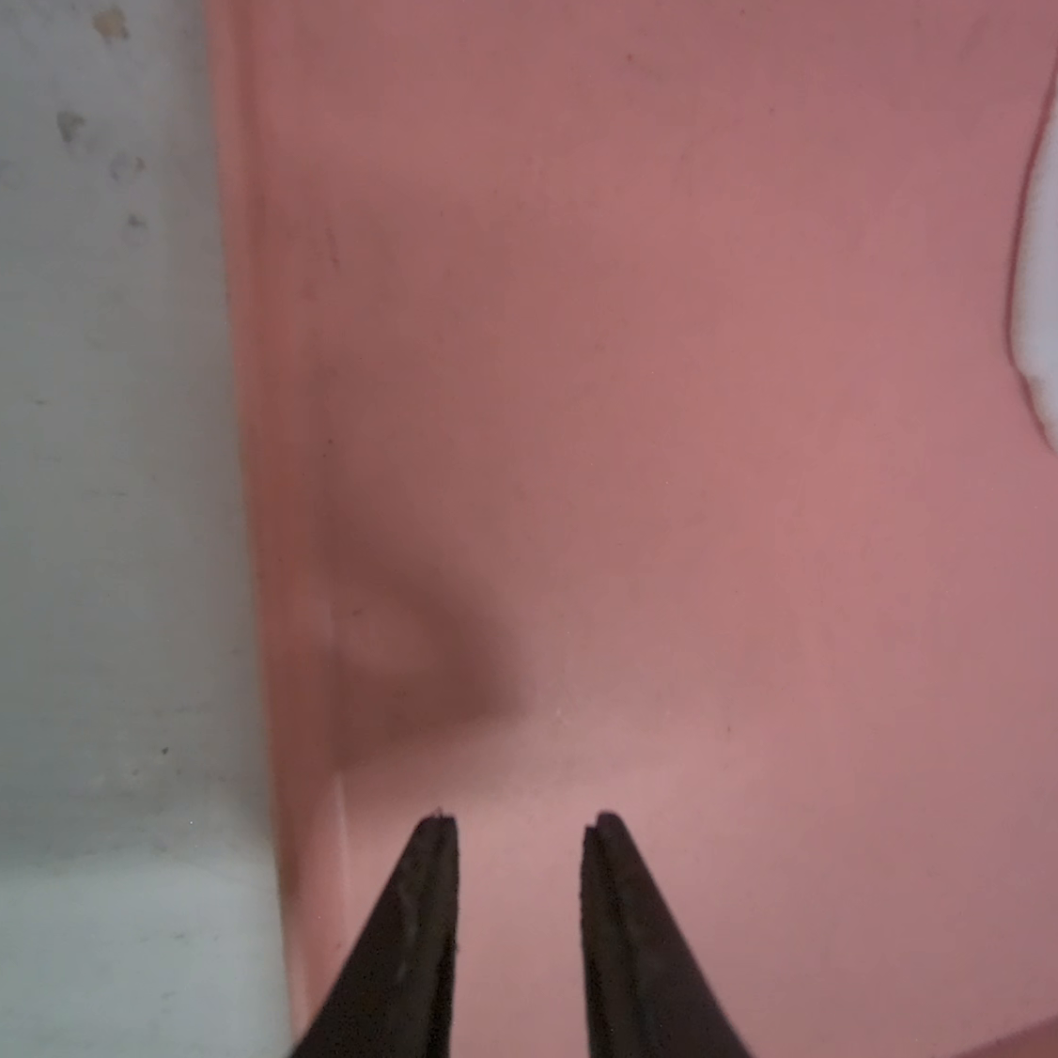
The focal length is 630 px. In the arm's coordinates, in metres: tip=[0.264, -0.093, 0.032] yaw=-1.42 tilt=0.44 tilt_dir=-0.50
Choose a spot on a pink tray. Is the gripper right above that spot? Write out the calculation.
Pink tray: pixel (688, 558)
Going straight down, the gripper lands at: (493, 759)
Gap right in the picture ≈ 0.038 m
Gap up in the picture ≈ 0.035 m
Picture right, in the arm's axes = (cos(yaw), sin(yaw)) = (cos(-1.42), sin(-1.42)) = (0.150, -0.989)
Picture up, in the arm's axes = (-sin(yaw), cos(yaw)) = (0.989, 0.150)
Move = gap right · picture right + gap up · picture up = 0.038 · (0.150, -0.989) + 0.035 · (0.989, 0.150) = (0.040, -0.032) m
New position = tip + move = (0.264, -0.093) + (0.040, -0.032) = (0.304, -0.125) m
Length of the move = √(0.040² + (-0.032)²) = 0.051 m
Lined up (within 0.02 m)? 0.051 ≥ 0.02, so no
